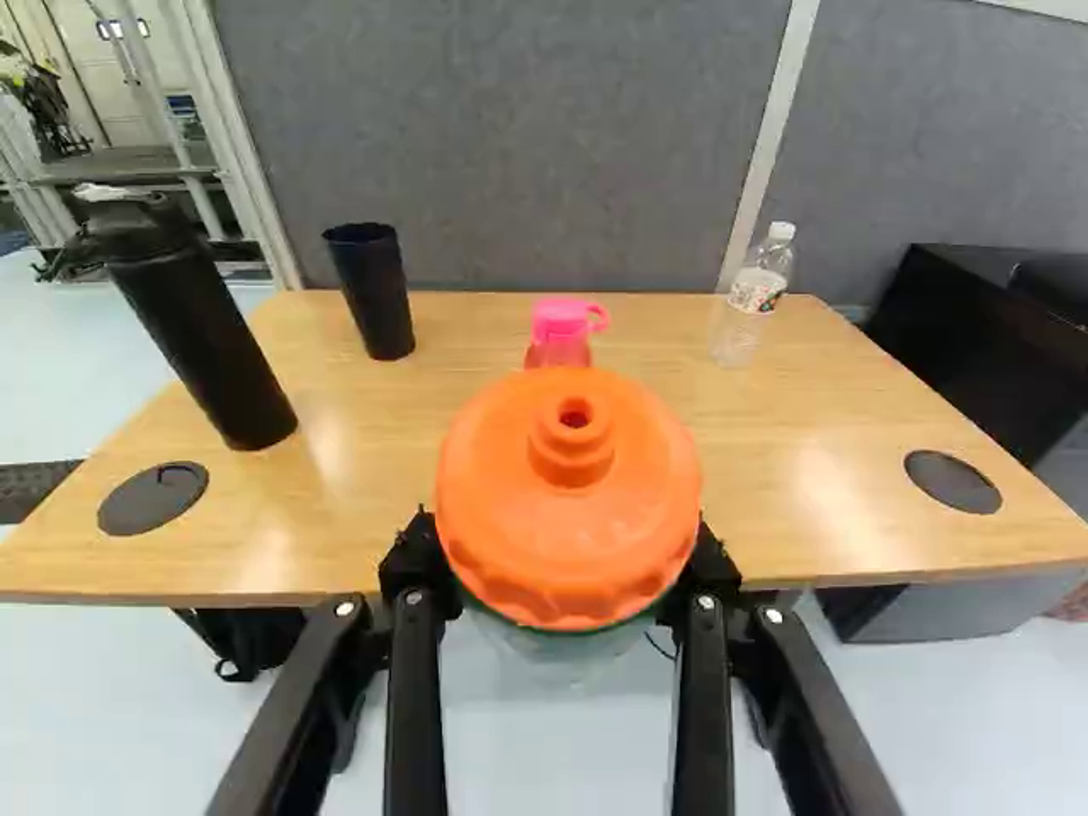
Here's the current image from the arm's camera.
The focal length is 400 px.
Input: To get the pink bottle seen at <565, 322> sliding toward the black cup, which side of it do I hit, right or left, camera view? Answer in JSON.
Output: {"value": "right"}
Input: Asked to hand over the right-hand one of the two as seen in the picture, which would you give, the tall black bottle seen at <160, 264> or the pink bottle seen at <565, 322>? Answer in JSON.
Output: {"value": "the pink bottle"}
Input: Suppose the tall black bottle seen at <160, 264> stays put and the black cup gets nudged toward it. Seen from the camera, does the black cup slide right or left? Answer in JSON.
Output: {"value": "left"}
